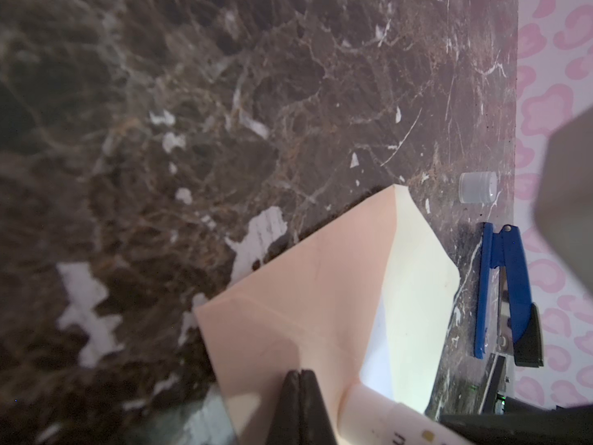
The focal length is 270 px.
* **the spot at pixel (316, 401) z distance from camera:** 7.5 centimetres
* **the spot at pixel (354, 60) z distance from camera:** 12.0 centimetres
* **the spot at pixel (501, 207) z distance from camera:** 42.1 centimetres
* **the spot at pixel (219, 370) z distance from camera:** 7.6 centimetres
